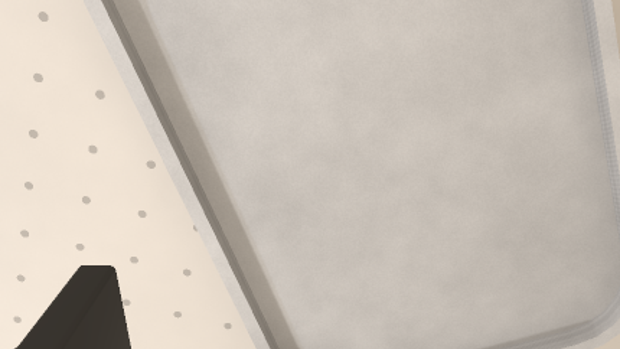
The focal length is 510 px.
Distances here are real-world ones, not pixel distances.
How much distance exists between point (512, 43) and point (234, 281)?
0.488 ft

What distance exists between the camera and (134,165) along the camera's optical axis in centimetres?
21.7

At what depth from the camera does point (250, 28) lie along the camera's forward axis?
19.1 centimetres

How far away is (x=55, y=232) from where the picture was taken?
0.760 ft

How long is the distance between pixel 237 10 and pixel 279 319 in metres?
0.14

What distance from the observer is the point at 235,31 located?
19.1cm

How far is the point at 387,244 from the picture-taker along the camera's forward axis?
0.23 metres

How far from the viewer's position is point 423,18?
18.7cm

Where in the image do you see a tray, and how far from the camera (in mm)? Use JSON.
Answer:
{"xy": [384, 126], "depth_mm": 204}

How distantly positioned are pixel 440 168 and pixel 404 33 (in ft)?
0.19

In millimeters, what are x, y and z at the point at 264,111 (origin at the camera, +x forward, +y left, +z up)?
(203, 18, 25)

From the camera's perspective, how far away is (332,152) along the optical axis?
20.9 cm

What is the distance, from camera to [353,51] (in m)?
0.19

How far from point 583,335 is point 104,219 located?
0.728 ft

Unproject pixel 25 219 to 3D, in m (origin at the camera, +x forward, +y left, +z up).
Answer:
(0.229, 0.124, -0.020)
